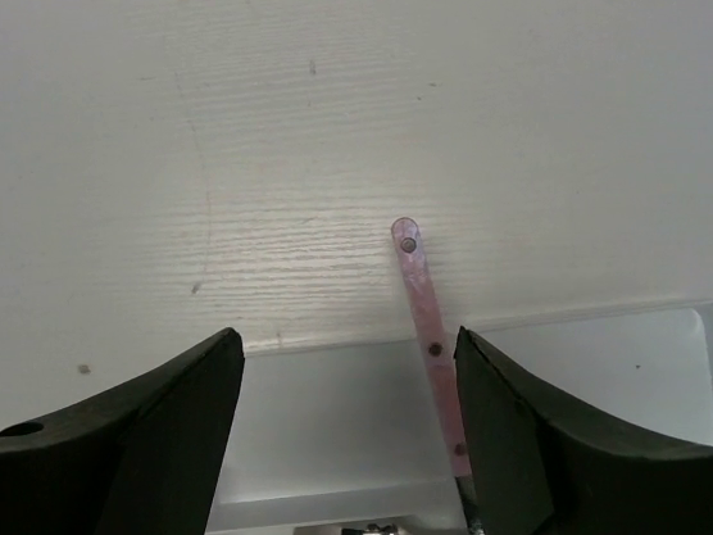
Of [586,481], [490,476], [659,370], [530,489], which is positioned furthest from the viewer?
[659,370]

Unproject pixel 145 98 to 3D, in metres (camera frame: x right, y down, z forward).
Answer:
(-0.112, -0.089, 0.270)

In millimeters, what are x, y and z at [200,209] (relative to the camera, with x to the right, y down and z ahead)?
(-82, -30, 266)

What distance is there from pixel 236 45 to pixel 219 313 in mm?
141

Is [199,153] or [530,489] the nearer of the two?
[530,489]

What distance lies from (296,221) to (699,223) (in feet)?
0.684

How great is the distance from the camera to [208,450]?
4.59 inches

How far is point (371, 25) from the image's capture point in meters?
0.265

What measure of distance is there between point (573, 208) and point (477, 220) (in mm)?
50

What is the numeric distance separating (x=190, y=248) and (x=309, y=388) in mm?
96

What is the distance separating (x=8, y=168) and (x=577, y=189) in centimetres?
30.1

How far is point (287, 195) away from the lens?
264 millimetres

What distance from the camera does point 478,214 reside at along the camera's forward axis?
259 mm

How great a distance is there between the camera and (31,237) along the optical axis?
0.886ft

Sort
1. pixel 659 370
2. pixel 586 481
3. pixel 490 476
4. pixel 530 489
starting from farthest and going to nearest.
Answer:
pixel 659 370 > pixel 490 476 > pixel 530 489 > pixel 586 481

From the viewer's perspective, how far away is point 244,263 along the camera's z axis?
0.866ft

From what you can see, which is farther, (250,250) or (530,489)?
(250,250)

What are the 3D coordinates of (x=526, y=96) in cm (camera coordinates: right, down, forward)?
(8.8, -8.9, 26.0)

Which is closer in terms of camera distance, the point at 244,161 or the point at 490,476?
the point at 490,476

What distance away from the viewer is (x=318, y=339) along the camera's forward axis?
0.260 meters

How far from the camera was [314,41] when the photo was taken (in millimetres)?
266

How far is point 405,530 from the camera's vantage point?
250mm
